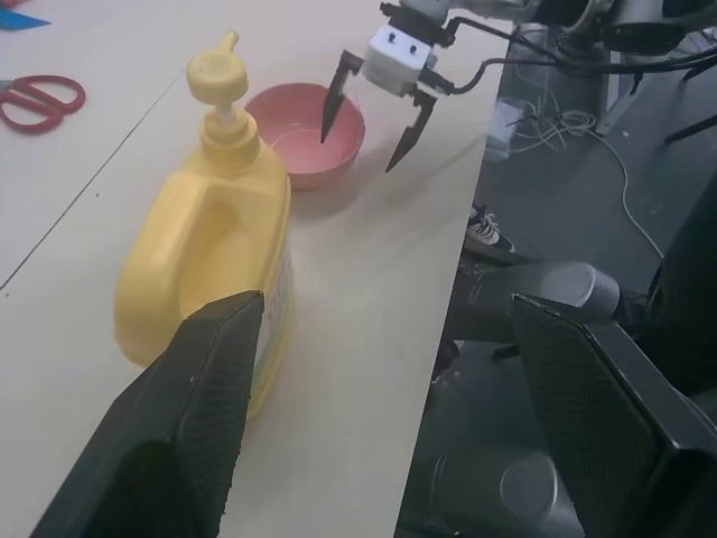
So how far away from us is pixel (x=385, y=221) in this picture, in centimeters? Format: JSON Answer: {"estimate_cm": 46.4}
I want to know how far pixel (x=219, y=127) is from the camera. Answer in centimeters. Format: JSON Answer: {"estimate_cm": 21.3}
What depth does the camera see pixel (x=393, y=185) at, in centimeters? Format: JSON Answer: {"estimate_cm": 48.6}
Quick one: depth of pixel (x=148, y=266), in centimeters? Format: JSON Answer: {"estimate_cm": 19.4}
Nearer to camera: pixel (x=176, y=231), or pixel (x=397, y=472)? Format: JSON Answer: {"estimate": "pixel (x=176, y=231)"}
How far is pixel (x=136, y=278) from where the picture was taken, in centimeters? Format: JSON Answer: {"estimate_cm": 19.2}
